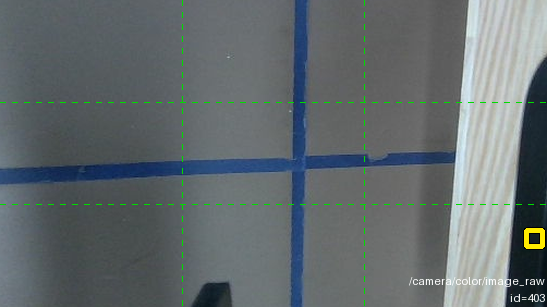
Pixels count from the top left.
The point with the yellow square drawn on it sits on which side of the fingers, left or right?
right
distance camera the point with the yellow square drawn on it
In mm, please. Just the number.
129
